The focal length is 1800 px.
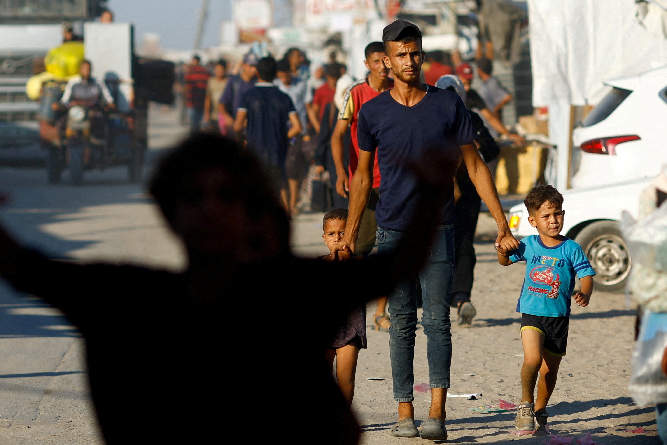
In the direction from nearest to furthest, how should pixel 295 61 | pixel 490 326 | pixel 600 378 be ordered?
pixel 600 378
pixel 490 326
pixel 295 61

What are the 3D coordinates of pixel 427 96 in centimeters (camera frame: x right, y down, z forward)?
(44, -60, 854)

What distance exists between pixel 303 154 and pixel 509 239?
1718 centimetres

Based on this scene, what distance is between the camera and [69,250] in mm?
19907

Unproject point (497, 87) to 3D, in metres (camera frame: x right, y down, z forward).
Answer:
(2.22, -1.82, 24.36)

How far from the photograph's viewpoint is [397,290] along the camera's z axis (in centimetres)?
844

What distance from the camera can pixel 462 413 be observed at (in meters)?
9.40

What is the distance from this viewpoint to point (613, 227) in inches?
609

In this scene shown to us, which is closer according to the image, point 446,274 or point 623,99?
point 446,274

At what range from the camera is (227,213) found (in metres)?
3.57

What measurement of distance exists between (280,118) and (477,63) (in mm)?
8905

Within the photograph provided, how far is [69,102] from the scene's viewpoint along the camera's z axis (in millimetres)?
31299

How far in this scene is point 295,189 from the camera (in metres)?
24.5

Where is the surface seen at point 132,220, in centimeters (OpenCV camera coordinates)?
(-279, -3, 2503)

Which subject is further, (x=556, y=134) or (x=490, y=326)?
(x=556, y=134)

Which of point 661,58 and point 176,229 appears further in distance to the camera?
point 661,58

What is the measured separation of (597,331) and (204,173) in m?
9.80

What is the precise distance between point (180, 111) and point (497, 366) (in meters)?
62.2

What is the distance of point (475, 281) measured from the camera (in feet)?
55.6

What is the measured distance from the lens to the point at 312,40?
71.6m

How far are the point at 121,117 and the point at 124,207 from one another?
454 cm

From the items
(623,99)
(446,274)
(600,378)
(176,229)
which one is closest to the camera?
(176,229)

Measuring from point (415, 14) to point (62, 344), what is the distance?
44.1 metres
